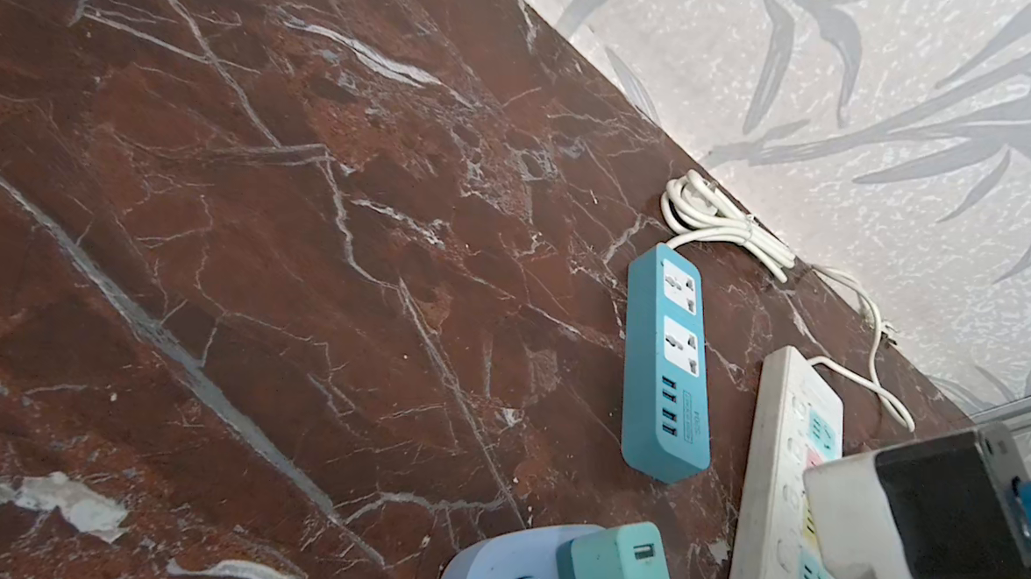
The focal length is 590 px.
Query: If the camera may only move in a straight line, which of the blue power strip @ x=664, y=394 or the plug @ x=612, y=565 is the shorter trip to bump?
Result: the plug
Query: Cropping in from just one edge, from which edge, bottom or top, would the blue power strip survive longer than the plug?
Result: bottom
